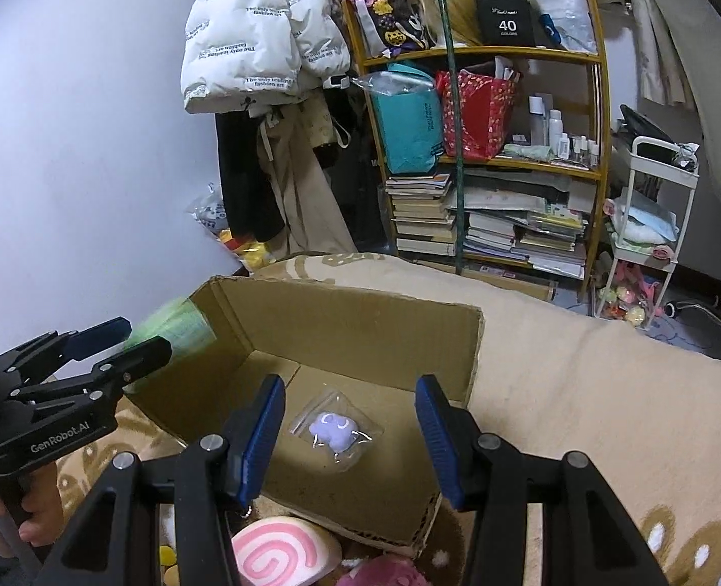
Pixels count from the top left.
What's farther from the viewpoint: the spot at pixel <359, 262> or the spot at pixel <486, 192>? The spot at pixel <486, 192>.
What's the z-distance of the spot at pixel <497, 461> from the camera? Roughly 6.3 cm.
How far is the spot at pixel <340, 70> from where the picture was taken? Roughly 70.7 cm.
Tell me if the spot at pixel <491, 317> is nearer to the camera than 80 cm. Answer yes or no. Yes.
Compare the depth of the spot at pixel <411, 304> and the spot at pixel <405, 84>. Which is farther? The spot at pixel <405, 84>.
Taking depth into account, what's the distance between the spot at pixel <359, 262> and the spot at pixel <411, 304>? Roughly 28.3 cm.
